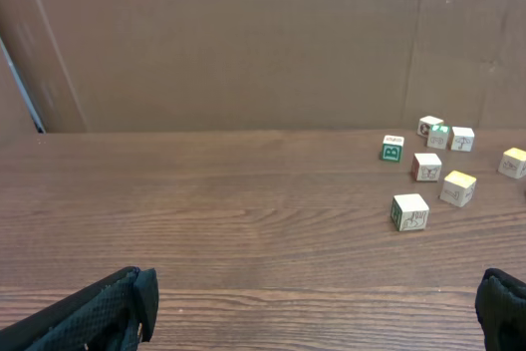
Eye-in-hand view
**How wide do my fingers need to spread to hold the acorn-marked cube at pixel (459, 182)?**
38 millimeters

**Ignore everything else; how wide is the plain pale cube at pixel (410, 210)?**
42 millimeters

**Report the depth value at the acorn-marked cube at pixel (459, 182).**
393 millimeters

